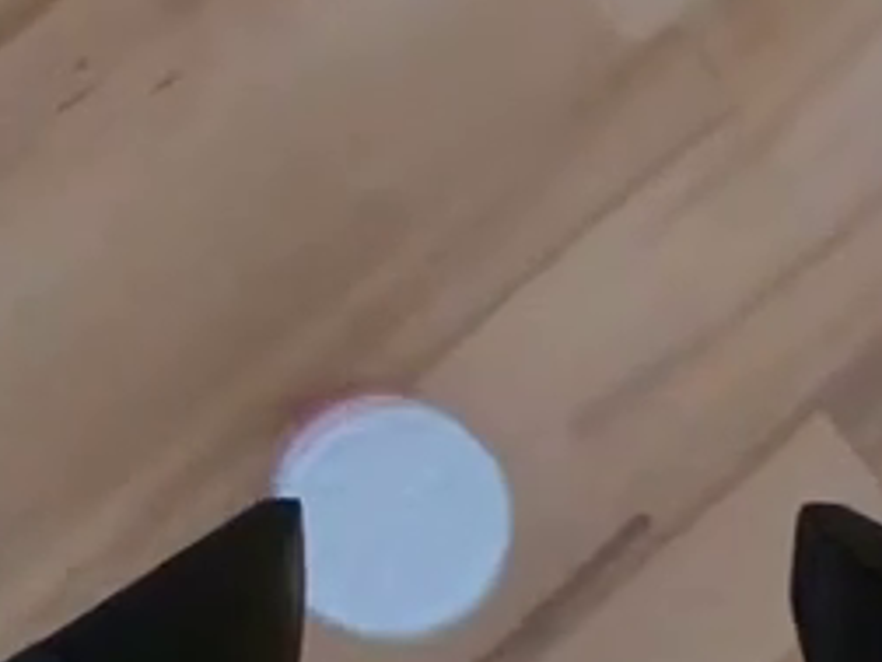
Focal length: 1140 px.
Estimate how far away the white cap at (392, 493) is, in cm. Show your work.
Real size ≈ 4.1 cm
Endpoints: (363, 398), (436, 636)
Size in the image = sqrt((436 - 363)^2 + (636 - 398)^2) = 249 px
Distance = focal length * real size / size in the image = 1140 * 4.1 / 249 = 18.8 cm
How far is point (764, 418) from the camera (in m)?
0.281
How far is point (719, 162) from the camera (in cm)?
27.5
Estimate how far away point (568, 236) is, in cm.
26.9
